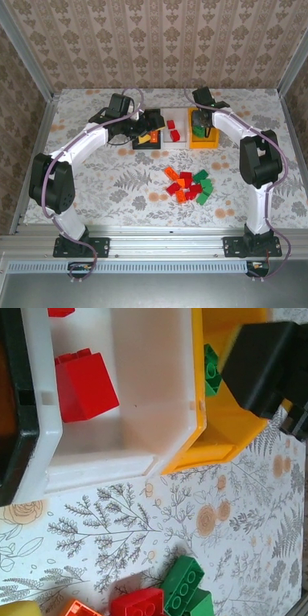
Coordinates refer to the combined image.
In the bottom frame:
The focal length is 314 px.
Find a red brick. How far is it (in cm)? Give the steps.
Location: (88, 385)
Edge pixels: (74, 352), (92, 417)
Size in the image = √((92 − 74)² + (417 − 352)²) = 67 px
Real size ≈ 4.6 cm
Depth = focal length × real size ÷ size in the image = 314 × 4.6 ÷ 67 = 21.6 cm
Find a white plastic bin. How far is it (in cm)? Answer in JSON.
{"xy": [148, 385], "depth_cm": 24.9}
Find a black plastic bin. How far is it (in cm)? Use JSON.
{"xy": [19, 401], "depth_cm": 13.9}
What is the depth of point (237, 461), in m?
0.439
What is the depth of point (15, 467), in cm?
15.8
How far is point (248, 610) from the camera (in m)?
0.505
